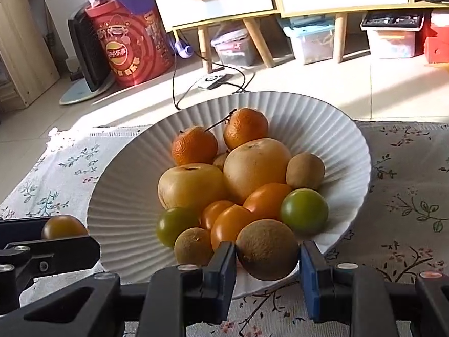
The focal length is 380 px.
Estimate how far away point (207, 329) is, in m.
0.209
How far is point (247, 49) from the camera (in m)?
1.184
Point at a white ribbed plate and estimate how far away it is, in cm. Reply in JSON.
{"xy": [123, 208], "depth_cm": 26.8}
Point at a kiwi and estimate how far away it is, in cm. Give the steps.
Location: (305, 168)
Edges: (286, 169), (324, 172)
Apparent span = √((324 − 286)² + (172 − 169)²) = 38 px
Real span ≈ 2.4 cm
Depth = focal length × real span ÷ apparent span = 380 × 2.4 ÷ 38 = 24.0 cm
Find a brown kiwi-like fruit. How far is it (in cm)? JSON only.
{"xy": [191, 249], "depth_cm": 20.8}
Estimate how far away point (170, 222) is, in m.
0.232
